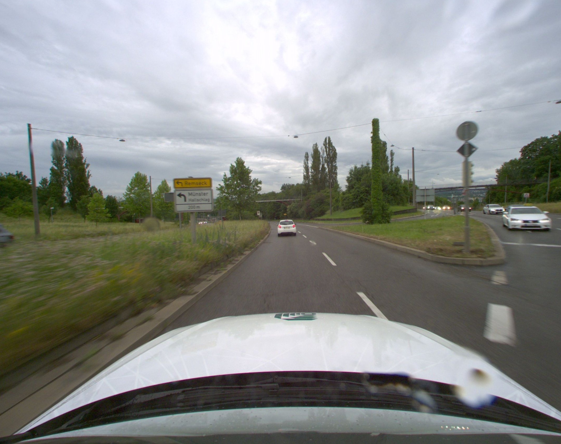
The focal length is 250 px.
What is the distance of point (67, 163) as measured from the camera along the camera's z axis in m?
80.9

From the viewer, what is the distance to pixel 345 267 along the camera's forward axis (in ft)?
25.5

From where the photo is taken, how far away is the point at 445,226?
17.7m

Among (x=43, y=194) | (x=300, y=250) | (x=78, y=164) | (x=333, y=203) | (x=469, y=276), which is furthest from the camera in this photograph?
(x=78, y=164)

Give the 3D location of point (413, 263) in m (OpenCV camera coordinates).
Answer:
(4.26, 1.29, 7.92)

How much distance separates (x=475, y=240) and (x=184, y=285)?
38.3 ft

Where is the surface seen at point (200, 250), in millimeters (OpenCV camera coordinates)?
(-2476, 862, 8081)

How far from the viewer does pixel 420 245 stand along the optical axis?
10.6m

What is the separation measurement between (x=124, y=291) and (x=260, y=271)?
13.4 ft

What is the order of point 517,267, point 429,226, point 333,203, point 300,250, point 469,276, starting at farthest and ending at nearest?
point 333,203 → point 429,226 → point 300,250 → point 517,267 → point 469,276

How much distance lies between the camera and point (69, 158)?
80.3 meters

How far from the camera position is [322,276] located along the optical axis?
674 cm

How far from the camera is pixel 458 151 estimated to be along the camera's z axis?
26.4ft

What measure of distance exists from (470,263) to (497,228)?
37.3 ft

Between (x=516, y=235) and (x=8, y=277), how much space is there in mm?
18002

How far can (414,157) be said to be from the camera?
151 ft

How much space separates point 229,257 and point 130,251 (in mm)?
3525

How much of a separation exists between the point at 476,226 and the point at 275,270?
15.2m

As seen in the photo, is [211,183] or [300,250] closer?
[211,183]

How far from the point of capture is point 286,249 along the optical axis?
43.0 ft

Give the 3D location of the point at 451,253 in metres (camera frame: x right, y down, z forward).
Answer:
(5.77, 1.03, 8.33)

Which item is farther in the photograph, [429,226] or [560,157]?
[560,157]
